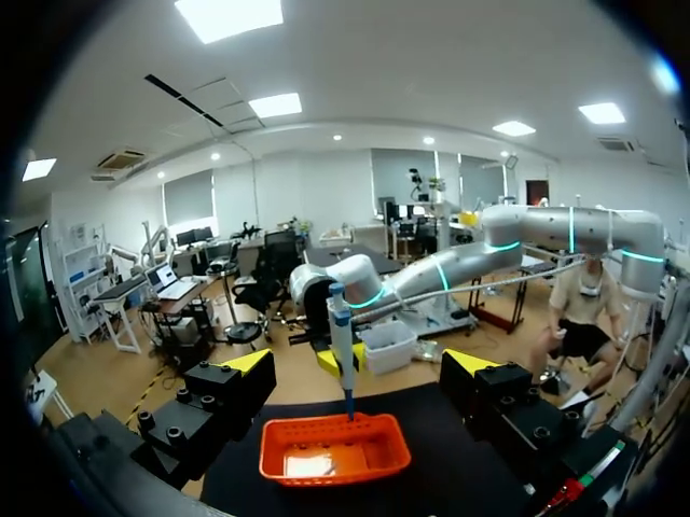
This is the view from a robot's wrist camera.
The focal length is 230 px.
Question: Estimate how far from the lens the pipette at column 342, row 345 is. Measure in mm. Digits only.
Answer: 261

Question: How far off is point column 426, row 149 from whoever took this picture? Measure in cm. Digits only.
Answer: 469.2

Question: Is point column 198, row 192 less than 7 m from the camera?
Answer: Yes.

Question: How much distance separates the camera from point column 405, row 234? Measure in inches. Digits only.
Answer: 177.0

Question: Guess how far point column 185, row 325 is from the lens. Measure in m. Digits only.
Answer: 1.836

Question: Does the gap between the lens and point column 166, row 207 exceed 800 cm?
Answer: No.

